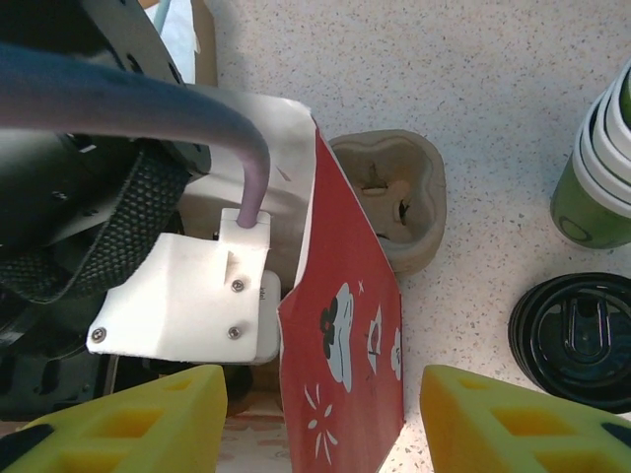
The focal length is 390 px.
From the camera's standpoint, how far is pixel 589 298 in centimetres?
25.6

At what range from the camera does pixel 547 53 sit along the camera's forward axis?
37.6 cm

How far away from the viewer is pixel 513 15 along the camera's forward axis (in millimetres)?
399

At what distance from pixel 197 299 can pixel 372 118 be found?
12.16 inches

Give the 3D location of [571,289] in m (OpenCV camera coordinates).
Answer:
(0.168, 0.032, 0.252)

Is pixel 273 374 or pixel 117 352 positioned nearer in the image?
pixel 117 352

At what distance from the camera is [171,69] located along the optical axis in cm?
12.0

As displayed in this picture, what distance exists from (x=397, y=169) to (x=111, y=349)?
23.7cm

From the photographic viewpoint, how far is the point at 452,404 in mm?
73

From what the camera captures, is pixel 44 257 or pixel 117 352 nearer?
pixel 44 257

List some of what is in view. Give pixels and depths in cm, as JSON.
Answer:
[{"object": "loose black lid", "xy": [577, 340], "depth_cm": 26.1}]

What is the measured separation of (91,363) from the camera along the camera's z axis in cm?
16.0

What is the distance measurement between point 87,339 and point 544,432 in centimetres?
16.2

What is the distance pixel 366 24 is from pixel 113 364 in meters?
0.44

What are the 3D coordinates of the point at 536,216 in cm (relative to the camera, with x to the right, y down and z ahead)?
(19.1, -2.1, 33.3)

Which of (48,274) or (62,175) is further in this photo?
(48,274)

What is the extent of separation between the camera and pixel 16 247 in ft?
0.32

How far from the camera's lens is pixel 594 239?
0.28 m
